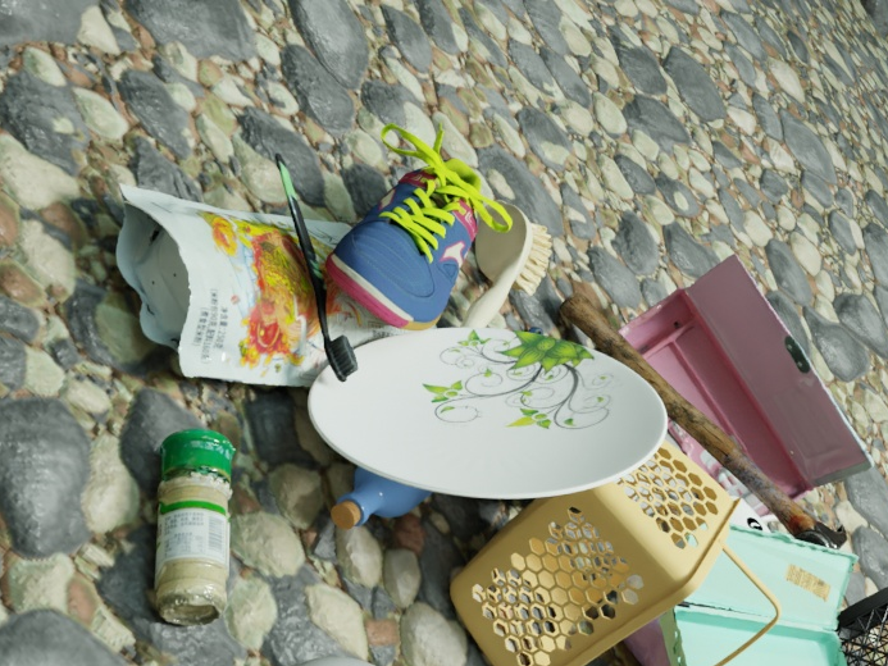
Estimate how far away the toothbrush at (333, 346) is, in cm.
78.7
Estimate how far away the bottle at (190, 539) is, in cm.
66.4
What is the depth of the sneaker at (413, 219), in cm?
85.0
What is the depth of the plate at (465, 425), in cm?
76.4
